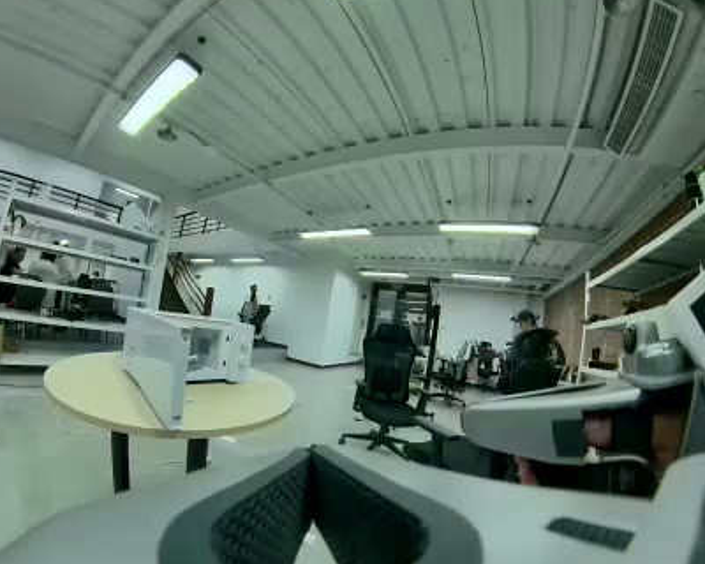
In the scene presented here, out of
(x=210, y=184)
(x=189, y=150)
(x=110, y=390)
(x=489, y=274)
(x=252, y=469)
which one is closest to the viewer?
(x=252, y=469)

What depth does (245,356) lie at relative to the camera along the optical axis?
103.4cm

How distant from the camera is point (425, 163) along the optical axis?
2903 millimetres

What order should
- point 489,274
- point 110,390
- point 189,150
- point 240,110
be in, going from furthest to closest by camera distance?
point 489,274 > point 189,150 > point 240,110 > point 110,390

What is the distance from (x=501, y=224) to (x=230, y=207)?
4063 mm

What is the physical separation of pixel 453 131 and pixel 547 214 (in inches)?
80.36

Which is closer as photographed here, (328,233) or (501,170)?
(501,170)

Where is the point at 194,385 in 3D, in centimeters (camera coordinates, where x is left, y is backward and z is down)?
(60.5, -86.6, 39.4)

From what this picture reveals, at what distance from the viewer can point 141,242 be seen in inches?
115.21

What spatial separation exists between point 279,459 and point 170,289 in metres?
4.42

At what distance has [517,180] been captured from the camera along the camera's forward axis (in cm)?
293.3

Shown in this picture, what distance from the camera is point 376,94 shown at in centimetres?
206.2

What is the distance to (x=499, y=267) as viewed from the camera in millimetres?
5282

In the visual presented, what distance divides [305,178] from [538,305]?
4.79 meters

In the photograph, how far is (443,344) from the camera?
5126 mm

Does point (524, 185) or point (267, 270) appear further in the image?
point (267, 270)

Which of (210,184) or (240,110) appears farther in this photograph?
(210,184)

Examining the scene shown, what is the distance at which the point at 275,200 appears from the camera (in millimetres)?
3964

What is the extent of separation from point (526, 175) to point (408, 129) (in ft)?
4.82

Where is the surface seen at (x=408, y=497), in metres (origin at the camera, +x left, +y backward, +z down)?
(-0.018, -0.061, 0.059)

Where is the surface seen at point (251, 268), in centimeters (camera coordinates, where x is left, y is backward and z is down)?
(213.5, -541.1, -31.6)

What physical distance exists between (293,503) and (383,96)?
8.568 feet

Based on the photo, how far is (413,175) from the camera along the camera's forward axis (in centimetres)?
316.1
